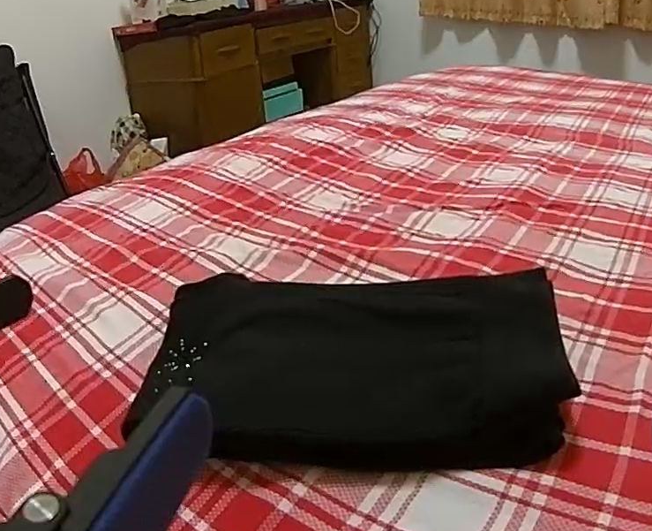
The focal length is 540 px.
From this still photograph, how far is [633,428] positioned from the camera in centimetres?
27.2

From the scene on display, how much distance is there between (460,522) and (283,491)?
94 mm

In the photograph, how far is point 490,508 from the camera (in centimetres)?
24.6

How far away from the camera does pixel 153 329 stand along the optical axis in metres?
0.420

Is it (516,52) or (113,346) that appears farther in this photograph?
(516,52)

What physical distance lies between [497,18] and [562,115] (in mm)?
1522

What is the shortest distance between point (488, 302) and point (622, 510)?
162mm

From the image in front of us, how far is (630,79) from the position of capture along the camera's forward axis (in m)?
1.863

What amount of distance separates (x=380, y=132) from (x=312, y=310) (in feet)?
1.769

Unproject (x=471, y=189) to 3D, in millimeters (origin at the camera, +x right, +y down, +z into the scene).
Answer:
(166, -87, 604)

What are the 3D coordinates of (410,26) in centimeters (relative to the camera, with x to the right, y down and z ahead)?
(38.3, -116.4, 246.3)

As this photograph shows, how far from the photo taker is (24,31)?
5.902 ft

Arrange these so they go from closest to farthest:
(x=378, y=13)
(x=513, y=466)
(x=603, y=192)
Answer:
(x=513, y=466) < (x=603, y=192) < (x=378, y=13)

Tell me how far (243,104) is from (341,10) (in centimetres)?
70.3

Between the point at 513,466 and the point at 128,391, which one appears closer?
the point at 513,466

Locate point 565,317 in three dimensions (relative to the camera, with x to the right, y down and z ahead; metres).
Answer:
(0.176, 0.040, 0.377)

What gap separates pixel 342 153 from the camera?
0.750m

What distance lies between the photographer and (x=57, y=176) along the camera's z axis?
1901mm

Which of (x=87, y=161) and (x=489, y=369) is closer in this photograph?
(x=489, y=369)

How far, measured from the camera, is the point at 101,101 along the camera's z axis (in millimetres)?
2175

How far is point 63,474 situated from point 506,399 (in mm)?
267

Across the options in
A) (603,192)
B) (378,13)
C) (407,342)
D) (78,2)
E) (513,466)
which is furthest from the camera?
(378,13)

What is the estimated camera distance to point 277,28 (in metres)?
2.230
